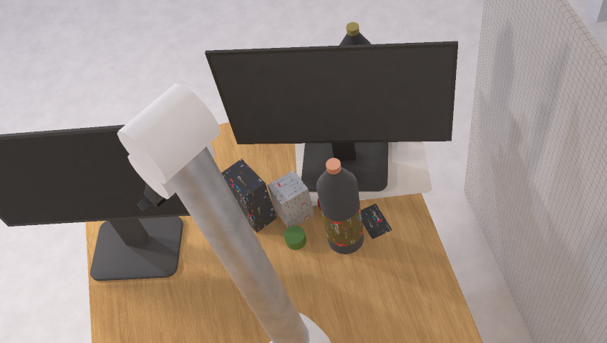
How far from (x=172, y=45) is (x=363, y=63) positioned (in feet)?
6.314

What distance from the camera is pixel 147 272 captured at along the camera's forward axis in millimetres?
1653

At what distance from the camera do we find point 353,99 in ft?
5.071

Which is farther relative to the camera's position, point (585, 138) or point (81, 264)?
point (81, 264)

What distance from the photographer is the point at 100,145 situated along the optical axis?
4.416 ft

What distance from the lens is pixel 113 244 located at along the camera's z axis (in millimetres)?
1712

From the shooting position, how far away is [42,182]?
145.8cm

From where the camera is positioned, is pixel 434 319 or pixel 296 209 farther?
pixel 296 209

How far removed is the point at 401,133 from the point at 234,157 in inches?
18.32

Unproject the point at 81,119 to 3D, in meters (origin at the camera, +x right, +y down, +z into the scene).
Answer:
(-0.975, -0.228, 2.994)

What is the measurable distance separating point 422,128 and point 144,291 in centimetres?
76.9

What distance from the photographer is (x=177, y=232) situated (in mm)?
1707

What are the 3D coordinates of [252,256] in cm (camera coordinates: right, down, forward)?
(-8.2, 13.6, 108.8)

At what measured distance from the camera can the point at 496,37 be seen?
5.780 feet

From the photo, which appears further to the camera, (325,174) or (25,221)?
(25,221)

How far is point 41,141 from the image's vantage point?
1.339 m

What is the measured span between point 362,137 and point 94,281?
2.443ft
